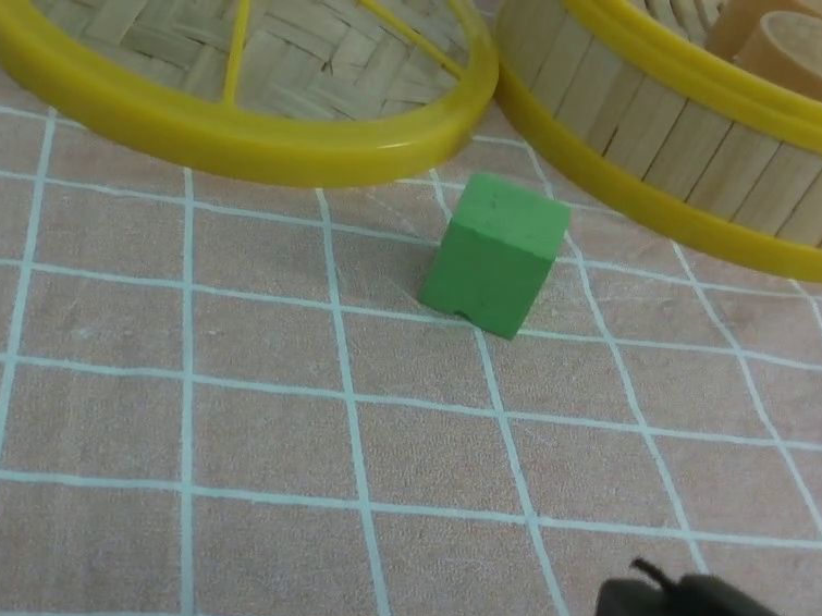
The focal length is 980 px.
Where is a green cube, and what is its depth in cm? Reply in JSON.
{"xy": [502, 243], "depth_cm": 30.4}
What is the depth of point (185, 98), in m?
0.347
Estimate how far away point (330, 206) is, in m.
0.354
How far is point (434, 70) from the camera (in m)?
0.398
